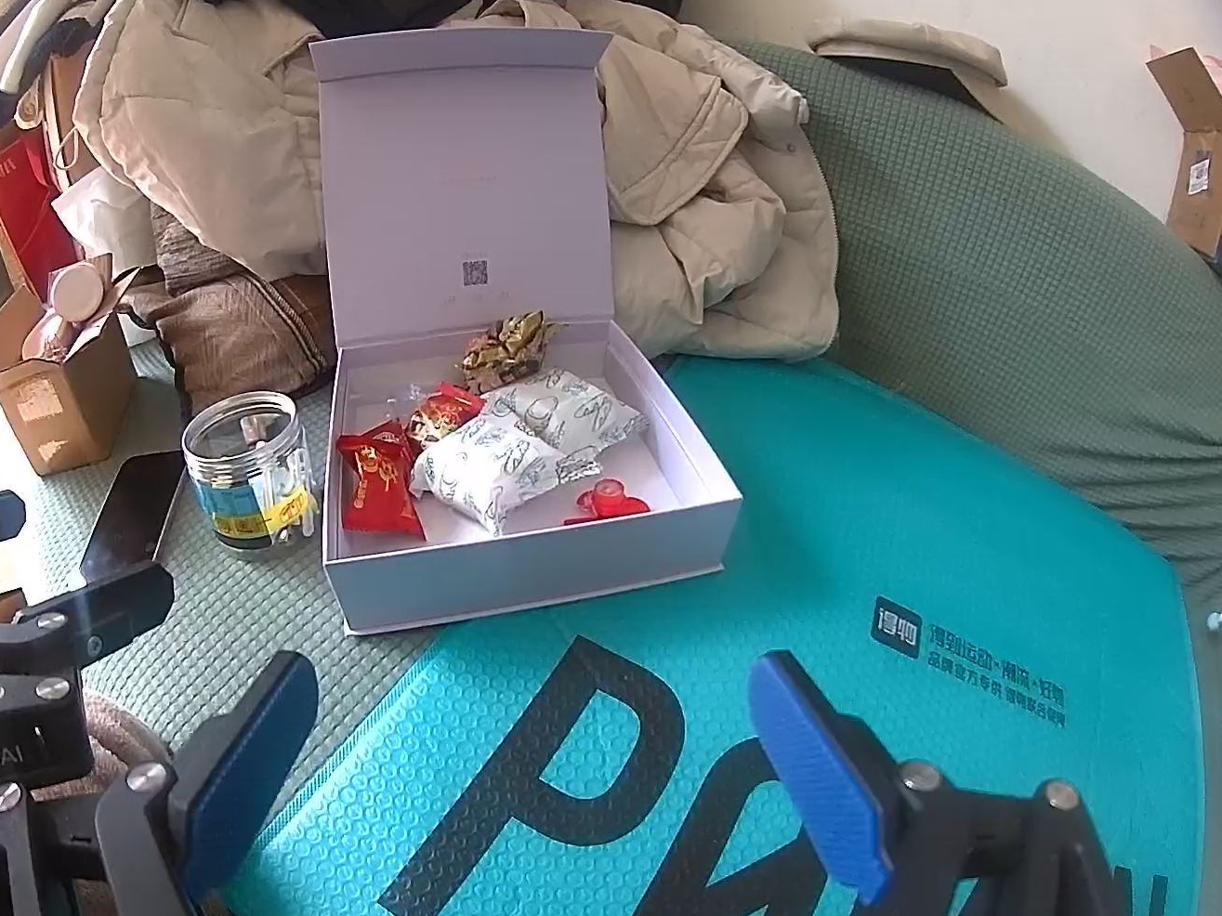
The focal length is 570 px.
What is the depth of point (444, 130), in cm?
37.6
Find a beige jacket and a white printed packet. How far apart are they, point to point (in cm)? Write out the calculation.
Beige jacket: pixel (199, 101), depth ≈ 30.1 cm
White printed packet: pixel (488, 466), depth ≈ 32.1 cm
Offset across the image ≈ 36.2 cm
Depth offset = 32.1 - 30.1 = 2.0 cm
Straight-line distance = √(offset across the image² + depth offset²) = √(36.2² + 2.0²) = 36.3 cm
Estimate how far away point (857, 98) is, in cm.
39.4
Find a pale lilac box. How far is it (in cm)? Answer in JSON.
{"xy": [462, 151], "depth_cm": 38.4}
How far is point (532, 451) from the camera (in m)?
0.325
